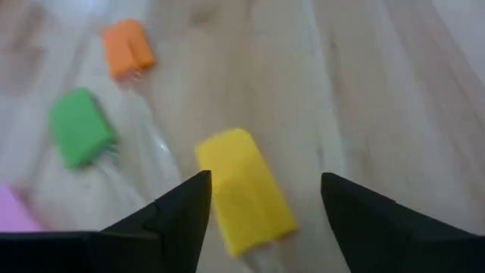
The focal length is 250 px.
(1) Relative to the gripper, where exactly is the green block at x=80, y=126: left/right, above/below, ahead/behind, in centimeters? No need to be exact.
Solution: 11 cm left, 1 cm up, 5 cm forward
(2) Horizontally speaking, is the yellow block at x=244, y=190 right of the tool tip? Yes or no?
Solution: no
(3) How far is the yellow block at x=244, y=190 from where the picture was taken, in centimeters? No need to be exact.
Solution: around 12 cm
